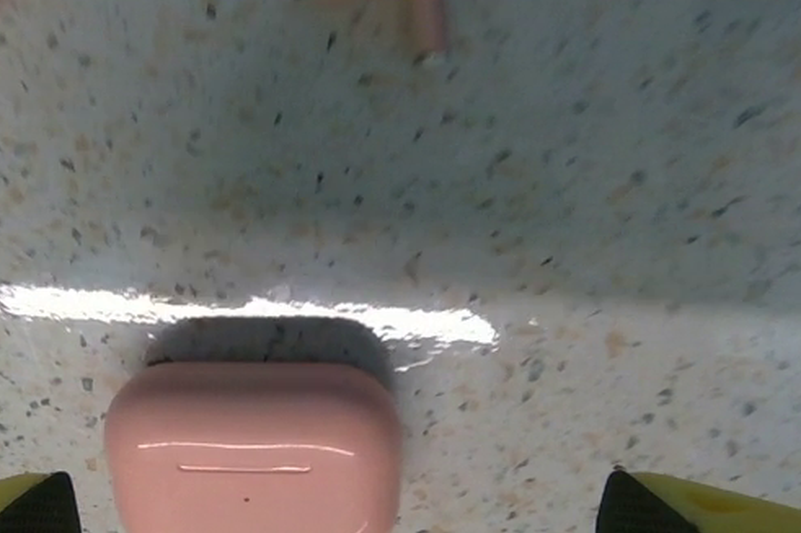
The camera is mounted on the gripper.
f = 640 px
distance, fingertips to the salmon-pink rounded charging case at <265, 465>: 3.2 centimetres
